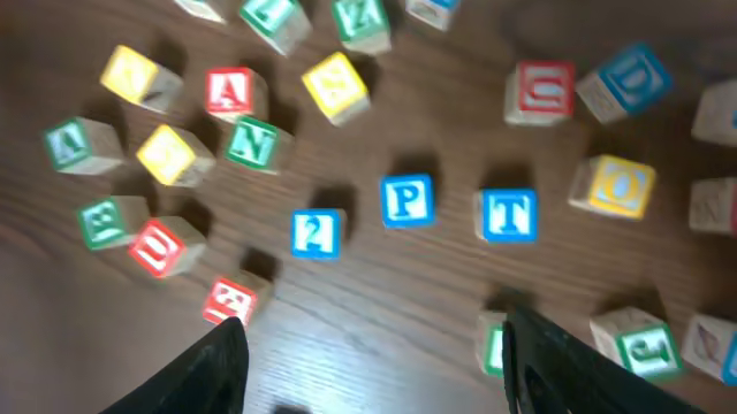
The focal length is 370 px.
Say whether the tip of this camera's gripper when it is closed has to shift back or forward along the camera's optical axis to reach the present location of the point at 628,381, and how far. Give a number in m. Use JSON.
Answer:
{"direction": "back", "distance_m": 0.037}

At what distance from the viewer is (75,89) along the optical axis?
286mm

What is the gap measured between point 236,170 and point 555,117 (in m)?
0.216

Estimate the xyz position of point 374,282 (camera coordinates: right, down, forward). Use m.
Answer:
(0.007, 0.054, 0.260)

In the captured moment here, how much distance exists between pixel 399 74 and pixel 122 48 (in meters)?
0.187

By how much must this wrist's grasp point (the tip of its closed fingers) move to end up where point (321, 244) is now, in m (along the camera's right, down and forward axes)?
(-0.027, -0.010, 0.139)

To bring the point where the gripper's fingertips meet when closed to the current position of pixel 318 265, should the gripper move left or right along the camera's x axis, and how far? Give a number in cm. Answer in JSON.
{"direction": "left", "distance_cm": 3.3}

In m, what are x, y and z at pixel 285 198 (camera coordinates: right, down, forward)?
(-0.057, -0.005, 0.267)

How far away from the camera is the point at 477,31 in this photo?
0.821 feet

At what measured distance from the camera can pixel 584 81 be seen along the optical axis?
22.8 cm

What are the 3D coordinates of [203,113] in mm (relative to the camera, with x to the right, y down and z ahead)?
(-119, -68, 274)

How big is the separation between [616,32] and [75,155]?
0.370 meters

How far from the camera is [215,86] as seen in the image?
0.790 ft

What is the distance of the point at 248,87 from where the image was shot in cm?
23.8

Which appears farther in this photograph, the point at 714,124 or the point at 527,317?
the point at 714,124

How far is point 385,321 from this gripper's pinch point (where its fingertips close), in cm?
17.2

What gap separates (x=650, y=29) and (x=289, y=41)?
0.236 metres

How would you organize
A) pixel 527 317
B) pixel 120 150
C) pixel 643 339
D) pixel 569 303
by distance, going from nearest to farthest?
pixel 527 317, pixel 643 339, pixel 569 303, pixel 120 150

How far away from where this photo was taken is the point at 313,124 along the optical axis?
0.264m

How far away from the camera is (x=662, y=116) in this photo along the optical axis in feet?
0.778

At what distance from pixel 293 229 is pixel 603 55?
0.230 meters

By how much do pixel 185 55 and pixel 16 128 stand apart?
15.2 centimetres

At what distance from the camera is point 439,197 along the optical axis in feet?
0.834

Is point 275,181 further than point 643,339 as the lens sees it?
Yes

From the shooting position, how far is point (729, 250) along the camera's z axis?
233 mm

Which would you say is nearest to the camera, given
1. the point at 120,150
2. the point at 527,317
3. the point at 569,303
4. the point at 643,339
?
the point at 527,317

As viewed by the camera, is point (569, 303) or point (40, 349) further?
point (40, 349)
